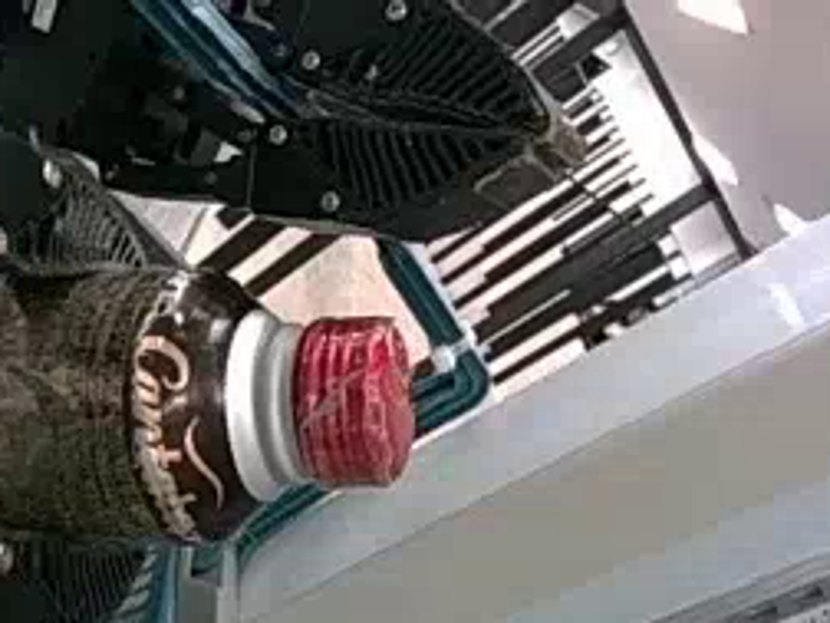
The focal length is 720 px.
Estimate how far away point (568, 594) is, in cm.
22.6
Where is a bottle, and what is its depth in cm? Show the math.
Pixel: (103, 403)
Endpoints: (118, 536), (129, 273)
Apparent span = sqrt((129 - 118)^2 + (536 - 273)^2) = 263 px
Physical span ≈ 4.9 cm
Distance from the camera = focal length * physical span / apparent span = 720 * 4.9 / 263 = 13.4 cm
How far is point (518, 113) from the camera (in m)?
0.154
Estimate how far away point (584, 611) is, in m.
0.230
